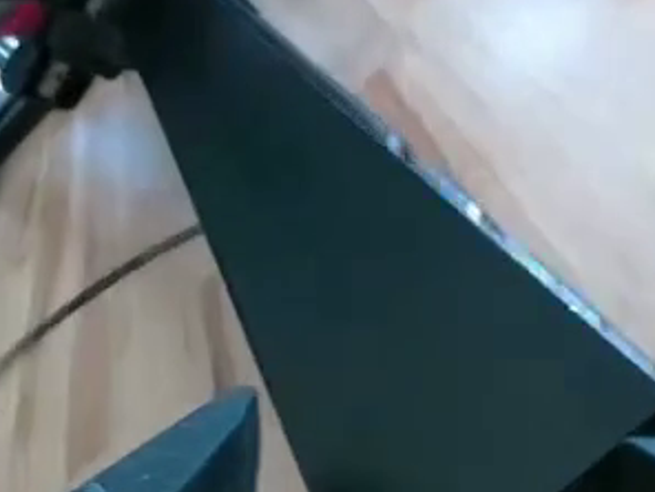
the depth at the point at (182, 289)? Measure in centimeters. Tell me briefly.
I'd estimate 32.5 cm.
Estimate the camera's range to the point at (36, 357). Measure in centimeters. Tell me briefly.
I'd estimate 39.2 cm.
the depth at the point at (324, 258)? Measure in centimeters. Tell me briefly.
15.1 cm, roughly.
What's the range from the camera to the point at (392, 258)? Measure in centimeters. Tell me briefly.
It's 13.7 cm away.
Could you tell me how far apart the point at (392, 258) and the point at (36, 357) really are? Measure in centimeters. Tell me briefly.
Estimated: 31.4 cm.
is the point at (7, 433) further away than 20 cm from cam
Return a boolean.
true
